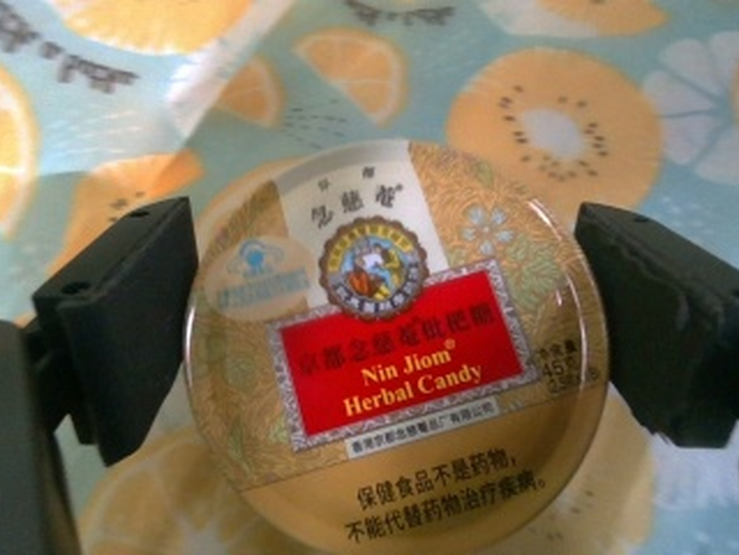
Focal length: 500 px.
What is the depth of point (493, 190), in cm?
7.6
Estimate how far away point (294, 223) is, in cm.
7.6
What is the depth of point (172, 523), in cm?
9.9
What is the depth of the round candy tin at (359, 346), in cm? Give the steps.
Physical size ~ 6.1 cm
Edges: (188, 346), (606, 346)
Size in the image = 606 - 188 = 418 px
Distance from the camera = focal length * physical size / size in the image = 500 * 6.1 / 418 = 7.3 cm
